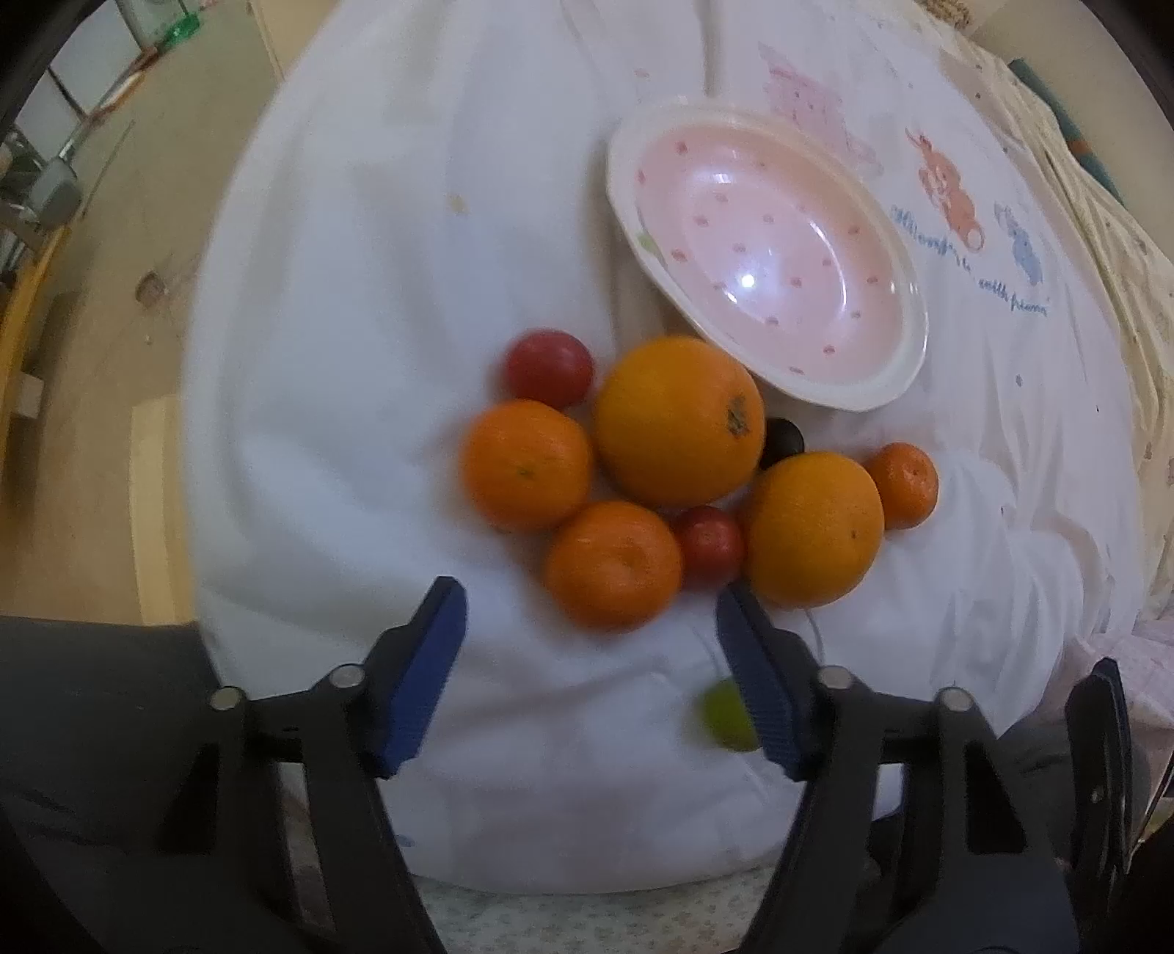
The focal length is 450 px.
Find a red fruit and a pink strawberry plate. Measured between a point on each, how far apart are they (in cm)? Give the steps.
Red fruit: pixel (548, 365), depth: about 15.1 cm
Pink strawberry plate: pixel (748, 223), depth: about 21.4 cm
Offset in the image plane: about 14.4 cm
Depth offset = 21.4 - 15.1 = 6.3 cm
Straight-line distance = sqrt(offset in the image plane^2 + depth offset^2) = sqrt(14.4^2 + 6.3^2) = 15.7 cm
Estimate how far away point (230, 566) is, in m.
0.127
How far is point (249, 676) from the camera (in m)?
0.127
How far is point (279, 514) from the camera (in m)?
0.129
